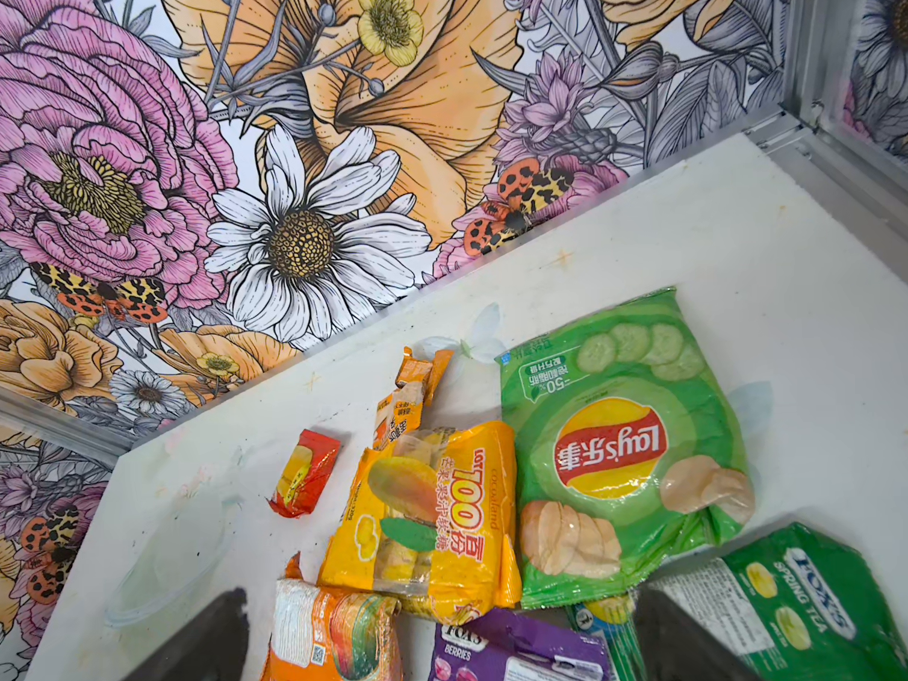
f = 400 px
If some code reports x(the crinkly purple plastic packet located at 516,668) < x(the small red packet located at 307,470) for this photo, which way across the image, left or right, does its x-axis run?
Answer: left
Suppose a robot drags the small red packet located at 307,470 a little to the left. Relative to the image, is that away from the centre or toward the centre?
Answer: away from the centre
Suppose a laser rangefinder on the camera measures both. Which reflection returns sooner, the yellow-orange mango packet located at 424,537 or the small red packet located at 307,470?
Answer: the yellow-orange mango packet
Scanning the photo bottom row first and moving up, which gets encountered later, the yellow-orange mango packet located at 424,537 or the crinkly purple plastic packet located at 516,668?
Answer: the yellow-orange mango packet
